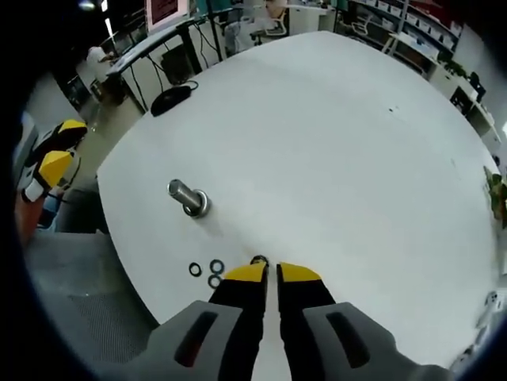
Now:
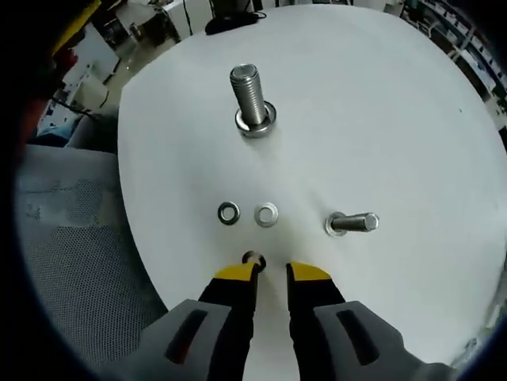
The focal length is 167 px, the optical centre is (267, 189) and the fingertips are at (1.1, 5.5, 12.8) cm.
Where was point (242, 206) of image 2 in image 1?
[202, 263]
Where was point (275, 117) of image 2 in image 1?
[208, 201]
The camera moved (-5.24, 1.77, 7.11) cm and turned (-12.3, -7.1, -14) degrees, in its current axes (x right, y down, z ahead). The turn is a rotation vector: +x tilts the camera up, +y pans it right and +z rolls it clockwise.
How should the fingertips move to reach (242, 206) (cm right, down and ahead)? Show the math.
Same point in image 1: (202, 263)
Lens distortion: too large to triangulate
Depth: about 13.7 cm
Right of the camera = (x - centre x) * depth / focal length = (242 - 267) * 13.7 / 167 = -2.1 cm
Down from the camera = (y - centre y) * depth / focal length = (206 - 189) * 13.7 / 167 = 1.4 cm
From the fingertips = (right, down, depth) - fingertips = (-2.1, 1.4, 13.7) - (1.1, 5.5, 12.8) = (-3.2, -4.1, 0.9) cm
If I closed now, would that point be between the fingertips? no
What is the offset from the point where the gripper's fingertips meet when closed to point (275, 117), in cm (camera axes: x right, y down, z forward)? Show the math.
Same point in image 1: (208, 201)
Lens distortion: too large to triangulate
Depth: about 13.5 cm
Right of the camera: about 0.7 cm
Down from the camera: about -6.2 cm
From the fingertips = (right, down, depth) - fingertips = (0.7, -6.2, 13.5) - (1.1, 5.5, 12.8) = (-0.4, -11.7, 0.7) cm
If I closed now, would that point be between the fingertips? no
